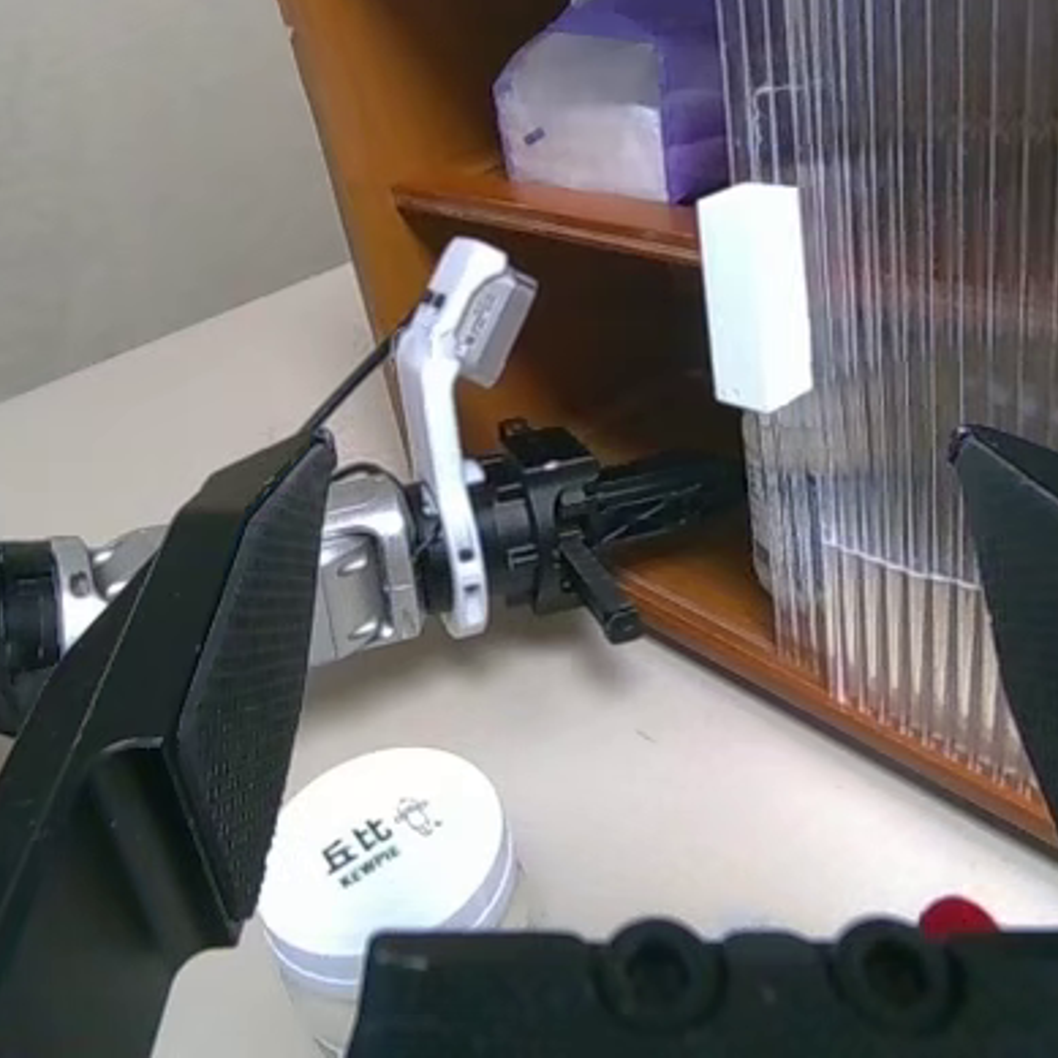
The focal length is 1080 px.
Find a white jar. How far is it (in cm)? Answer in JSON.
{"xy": [393, 841], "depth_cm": 22.7}
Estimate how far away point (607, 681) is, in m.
0.378
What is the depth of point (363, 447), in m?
0.551
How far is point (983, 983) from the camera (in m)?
0.061
